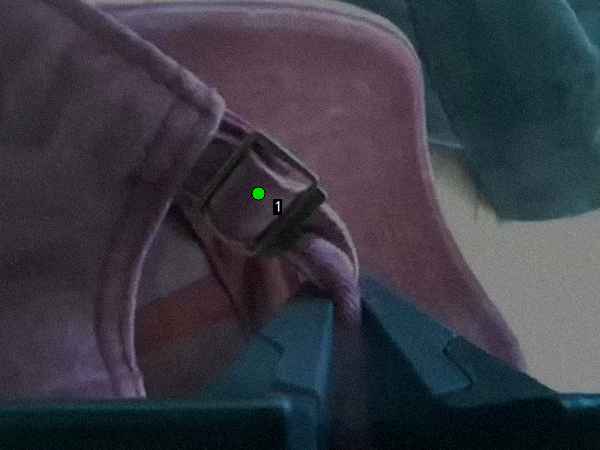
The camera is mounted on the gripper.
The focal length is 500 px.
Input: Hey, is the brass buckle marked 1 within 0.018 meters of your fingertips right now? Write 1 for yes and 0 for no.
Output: 0
